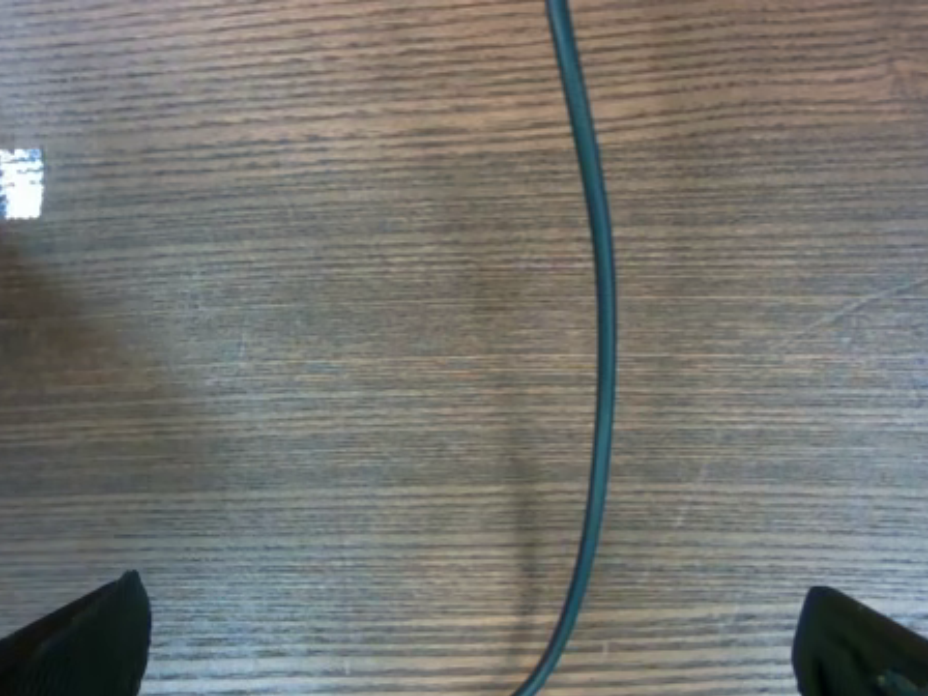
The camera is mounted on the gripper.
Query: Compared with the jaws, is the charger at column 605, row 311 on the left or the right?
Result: Right.
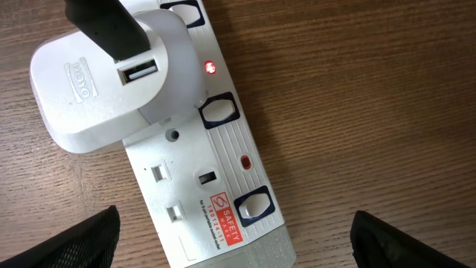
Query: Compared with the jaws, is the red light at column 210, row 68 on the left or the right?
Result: Left.
